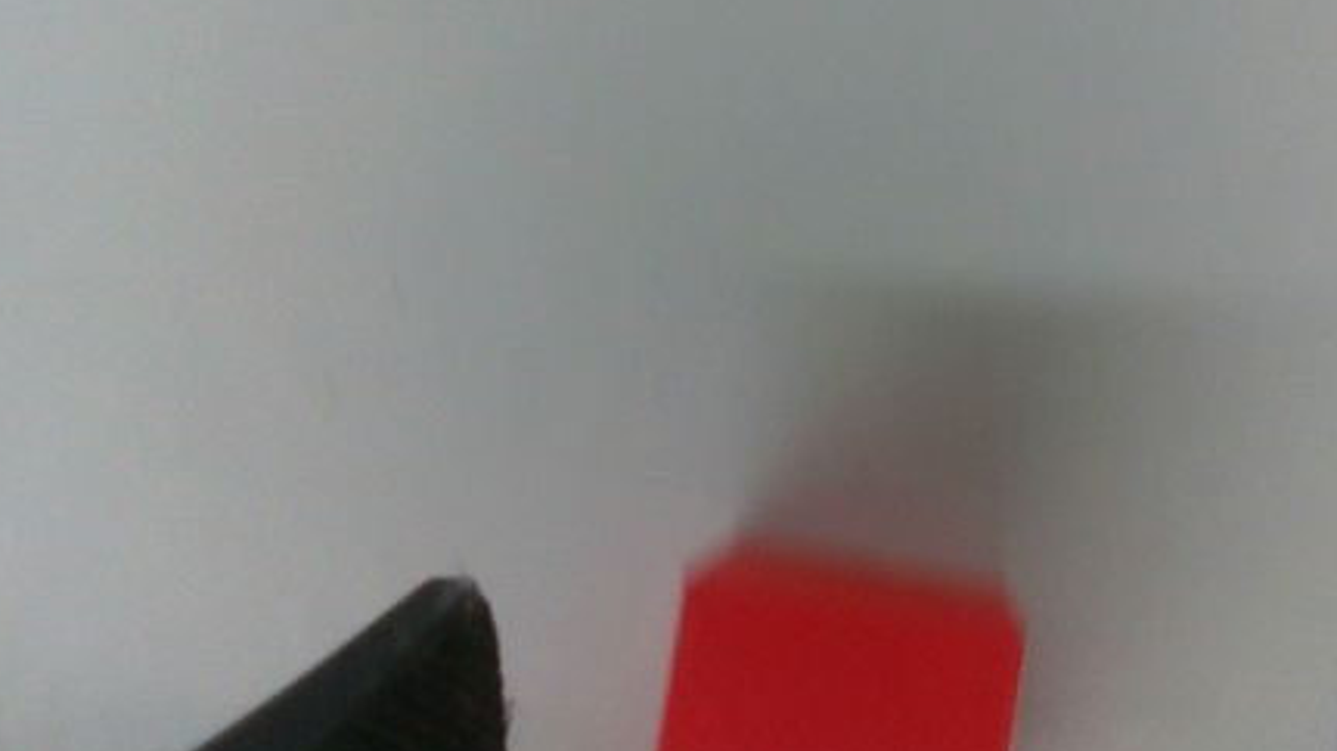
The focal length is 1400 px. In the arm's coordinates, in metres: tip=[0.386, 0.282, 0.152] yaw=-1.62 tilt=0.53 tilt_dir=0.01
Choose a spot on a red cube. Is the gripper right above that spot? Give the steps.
Red cube: at (848, 662)
Where the gripper would land: (905, 643)
Gap right in the picture ≈ -0.008 m
Gap up in the picture ≈ -0.002 m
Picture right, in the arm's axes = (cos(yaw), sin(yaw)) = (cos(-1.62), sin(-1.62)) = (-0.049, -0.999)
Picture up, in the arm's axes = (-sin(yaw), cos(yaw)) = (0.999, -0.049)
Move = gap right × picture right + gap up × picture up = -0.008 × (-0.049, -0.999) + (-0.002) × (0.999, -0.049) = (-0.002, 0.008) m
Goal = tip + move = (0.386, 0.282) + (-0.002, 0.008) = (0.384, 0.290) m
Distance to move = √((-0.002)² + 0.008²) = 0.008 m
Lined up (within 0.02 m)? 0.008 < 0.02, so yes
